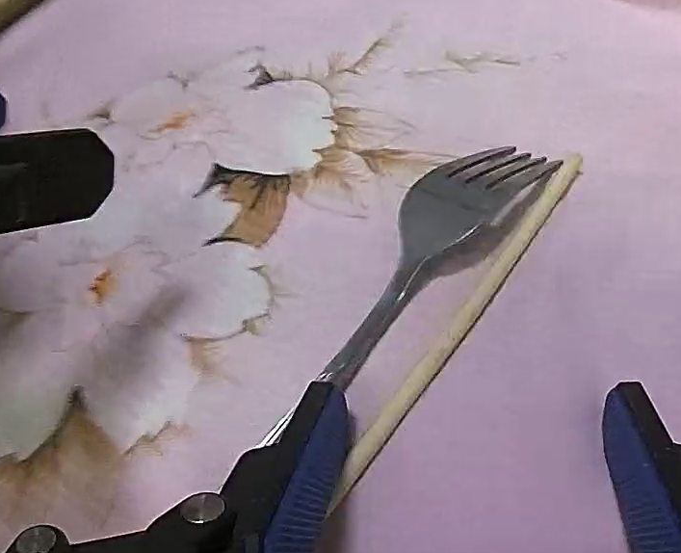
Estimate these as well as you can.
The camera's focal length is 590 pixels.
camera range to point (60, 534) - 8 centimetres
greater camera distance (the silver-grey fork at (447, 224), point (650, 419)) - the silver-grey fork at (447, 224)
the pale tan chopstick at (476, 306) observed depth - 14 centimetres
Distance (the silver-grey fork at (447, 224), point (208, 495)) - 10 centimetres
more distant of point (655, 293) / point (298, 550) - point (655, 293)
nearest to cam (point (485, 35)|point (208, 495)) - point (208, 495)
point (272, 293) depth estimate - 16 centimetres
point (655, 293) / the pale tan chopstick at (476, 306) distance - 5 centimetres
